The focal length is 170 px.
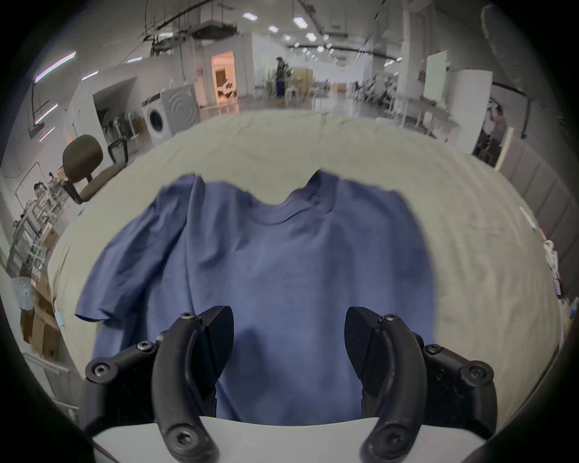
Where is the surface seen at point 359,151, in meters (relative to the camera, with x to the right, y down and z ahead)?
(0.162, -0.189, 0.351)

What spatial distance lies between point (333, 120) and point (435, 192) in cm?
49.0

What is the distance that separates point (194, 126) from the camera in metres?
0.652

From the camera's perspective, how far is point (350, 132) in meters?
0.456

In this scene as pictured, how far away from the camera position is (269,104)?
3817 millimetres

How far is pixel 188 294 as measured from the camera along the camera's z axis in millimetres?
145

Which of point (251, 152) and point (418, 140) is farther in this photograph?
point (418, 140)

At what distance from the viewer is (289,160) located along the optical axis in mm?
308

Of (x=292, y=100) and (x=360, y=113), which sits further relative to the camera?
(x=292, y=100)

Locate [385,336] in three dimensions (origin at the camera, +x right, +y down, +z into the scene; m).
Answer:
(0.043, 0.047, 0.060)

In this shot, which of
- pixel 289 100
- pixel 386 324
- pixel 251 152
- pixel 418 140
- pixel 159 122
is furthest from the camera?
pixel 289 100

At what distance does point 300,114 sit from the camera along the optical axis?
2.119 ft

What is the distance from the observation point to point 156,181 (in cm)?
29.8

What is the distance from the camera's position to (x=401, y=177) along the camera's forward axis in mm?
277

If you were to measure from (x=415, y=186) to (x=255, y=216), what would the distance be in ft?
0.951

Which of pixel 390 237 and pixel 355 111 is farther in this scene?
pixel 355 111

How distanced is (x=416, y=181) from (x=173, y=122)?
2.463 m

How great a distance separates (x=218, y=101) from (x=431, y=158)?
293.16 inches

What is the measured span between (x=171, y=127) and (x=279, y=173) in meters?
2.256

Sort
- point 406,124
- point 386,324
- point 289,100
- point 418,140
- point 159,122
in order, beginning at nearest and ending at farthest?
point 386,324, point 418,140, point 159,122, point 406,124, point 289,100

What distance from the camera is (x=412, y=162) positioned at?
1.098 ft

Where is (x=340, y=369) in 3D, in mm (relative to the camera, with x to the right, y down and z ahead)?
(40, 110, 106)

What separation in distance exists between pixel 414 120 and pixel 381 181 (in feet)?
17.391
